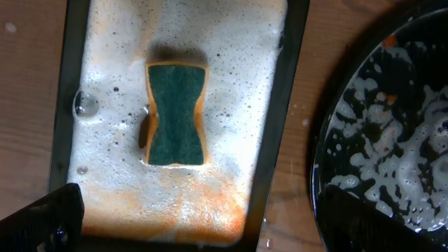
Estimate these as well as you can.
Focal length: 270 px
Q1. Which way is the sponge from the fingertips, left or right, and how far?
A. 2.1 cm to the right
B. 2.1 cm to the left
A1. B. 2.1 cm to the left

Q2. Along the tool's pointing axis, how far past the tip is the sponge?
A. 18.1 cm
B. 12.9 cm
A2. B. 12.9 cm

